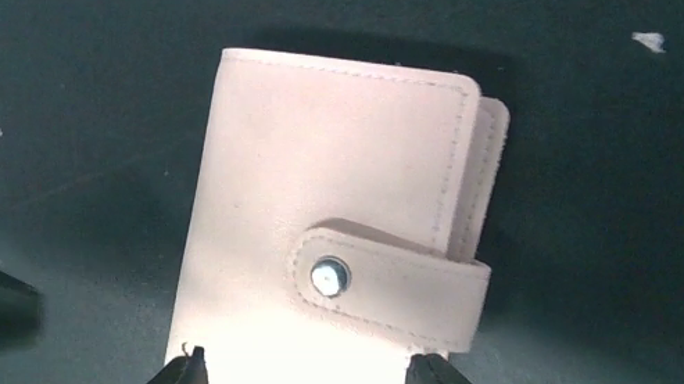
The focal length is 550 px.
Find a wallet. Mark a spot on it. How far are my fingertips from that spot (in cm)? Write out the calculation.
Where the fingertips would meet: at (307, 383), depth ~ 9.6 cm
Wallet: at (332, 214), depth ~ 13.8 cm
Forward = object depth - fingertip depth = 13.8 - 9.6 = 4.2 cm
Right of the fingertips ~ 0.8 cm
Down from the fingertips ~ -2.8 cm
Straight-line distance = sqrt(forward**2 + right**2 + down**2) = sqrt(4.2**2 + 0.8**2 + (-2.8)**2) = 5.1 cm
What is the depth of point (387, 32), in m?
0.149
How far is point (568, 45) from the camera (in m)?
0.132
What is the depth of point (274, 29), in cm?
16.2
